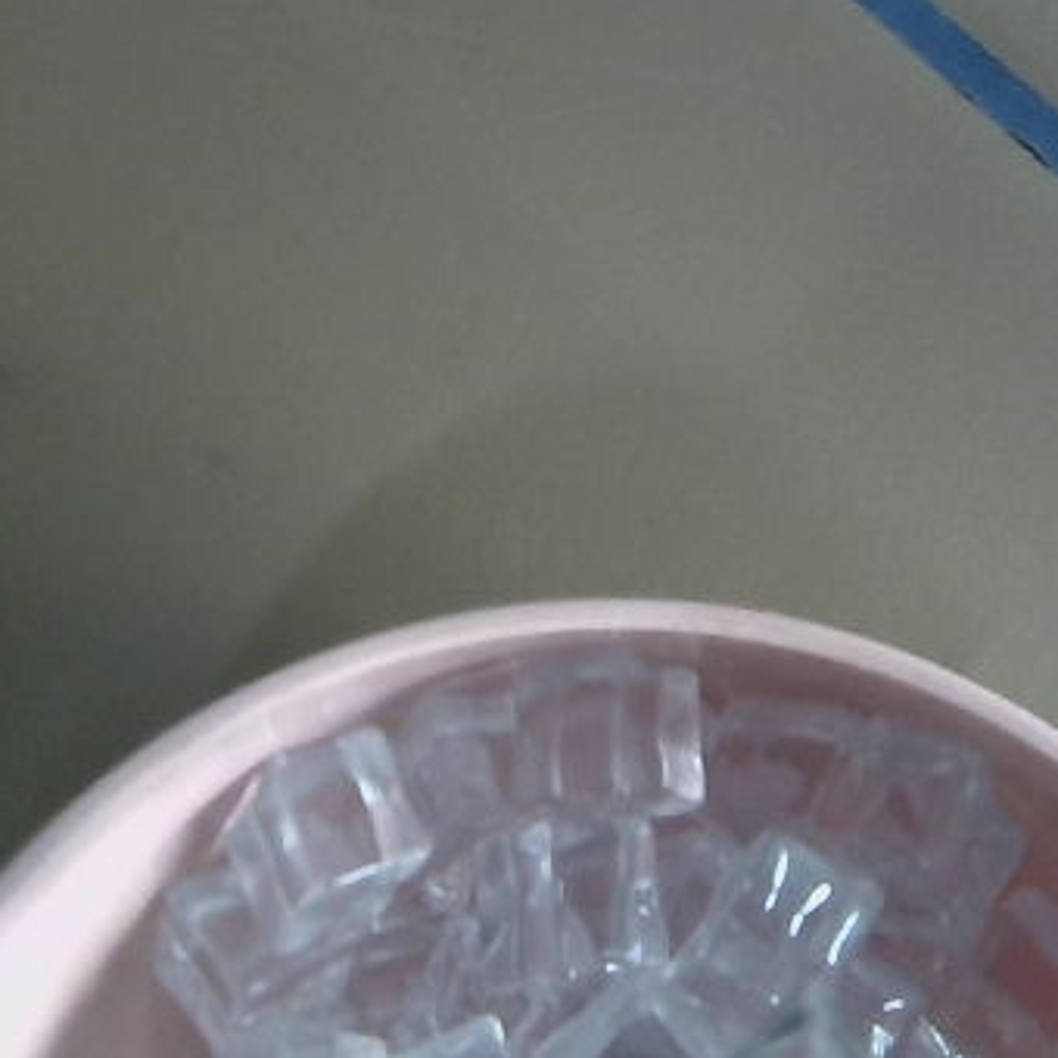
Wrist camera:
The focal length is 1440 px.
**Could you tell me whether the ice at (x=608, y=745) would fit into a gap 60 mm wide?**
yep

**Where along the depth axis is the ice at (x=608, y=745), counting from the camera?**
215 mm from the camera.

